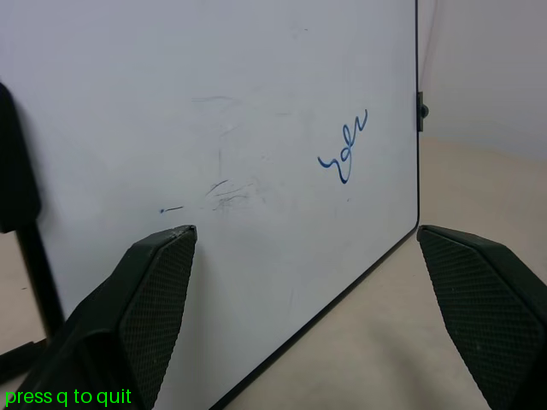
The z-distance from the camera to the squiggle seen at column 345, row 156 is 17.7 centimetres.
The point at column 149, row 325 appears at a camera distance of 6.9 centimetres.
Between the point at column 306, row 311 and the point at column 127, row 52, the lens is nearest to the point at column 127, row 52.
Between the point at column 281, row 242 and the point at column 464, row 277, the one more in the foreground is the point at column 464, row 277.
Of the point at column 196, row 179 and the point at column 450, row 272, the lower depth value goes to the point at column 450, row 272.
